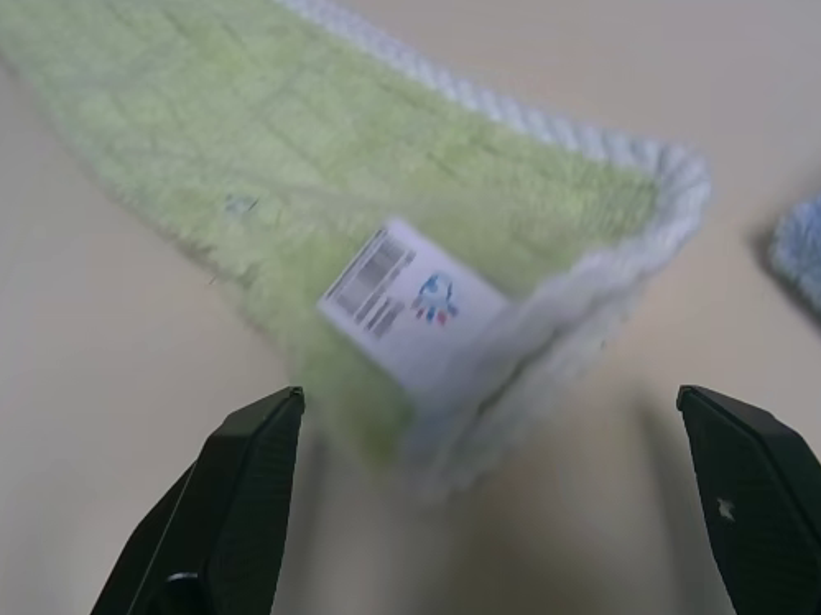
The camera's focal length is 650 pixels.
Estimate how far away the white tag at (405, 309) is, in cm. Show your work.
Real size ≈ 3.4 cm
Endpoints: (369, 353), (450, 258)
Size in the image = sqrt((450 - 369)^2 + (353 - 258)^2) = 125 px
Depth = focal length * real size / size in the image = 650 * 3.4 / 125 = 17.7 cm
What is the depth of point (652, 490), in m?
0.15
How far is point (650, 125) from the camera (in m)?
0.20
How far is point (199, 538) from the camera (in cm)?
8.3
